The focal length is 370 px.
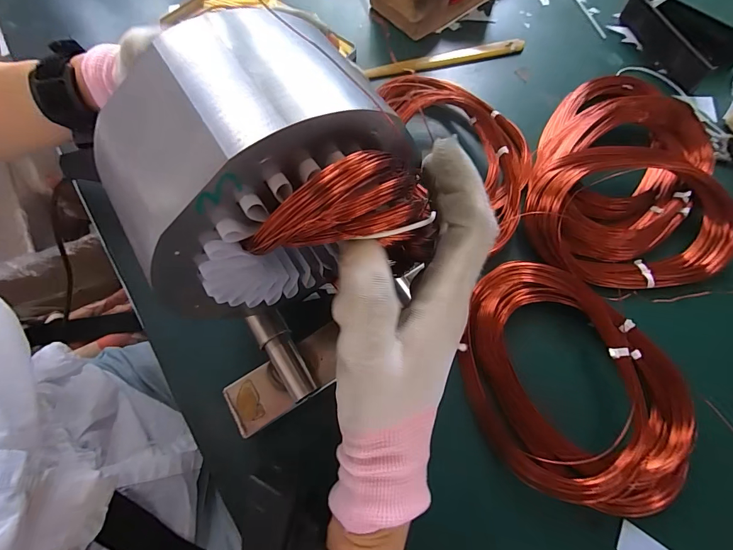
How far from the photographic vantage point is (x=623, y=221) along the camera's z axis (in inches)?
12.77

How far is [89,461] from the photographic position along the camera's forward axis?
291 millimetres

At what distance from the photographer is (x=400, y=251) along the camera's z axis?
179 mm

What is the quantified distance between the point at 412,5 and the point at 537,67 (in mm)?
150

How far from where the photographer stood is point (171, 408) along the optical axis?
0.421m

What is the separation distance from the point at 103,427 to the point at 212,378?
14.4cm

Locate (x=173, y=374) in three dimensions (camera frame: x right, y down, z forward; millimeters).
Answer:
(-156, 81, 296)

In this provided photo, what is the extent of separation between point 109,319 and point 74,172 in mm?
301

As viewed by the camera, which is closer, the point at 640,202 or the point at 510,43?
the point at 640,202

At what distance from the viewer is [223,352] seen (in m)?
0.304

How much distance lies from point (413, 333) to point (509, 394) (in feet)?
0.485

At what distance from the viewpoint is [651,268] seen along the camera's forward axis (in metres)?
0.302

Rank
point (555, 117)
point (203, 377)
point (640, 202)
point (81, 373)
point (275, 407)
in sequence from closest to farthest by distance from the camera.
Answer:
point (275, 407), point (203, 377), point (640, 202), point (555, 117), point (81, 373)

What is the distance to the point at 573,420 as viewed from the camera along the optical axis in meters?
0.265

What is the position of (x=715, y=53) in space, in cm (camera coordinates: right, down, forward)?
(35.9, -22.8, 37.9)

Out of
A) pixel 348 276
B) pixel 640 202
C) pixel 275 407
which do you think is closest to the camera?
pixel 348 276

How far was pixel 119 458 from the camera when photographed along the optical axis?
0.332 meters

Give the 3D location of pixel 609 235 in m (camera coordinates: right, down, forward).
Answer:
(0.204, -0.033, 0.308)

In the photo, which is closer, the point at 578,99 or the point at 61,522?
the point at 61,522

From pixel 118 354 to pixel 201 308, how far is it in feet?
0.788

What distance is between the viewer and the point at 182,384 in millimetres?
292

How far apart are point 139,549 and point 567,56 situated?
25.11 inches

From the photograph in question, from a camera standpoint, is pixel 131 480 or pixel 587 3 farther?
pixel 587 3
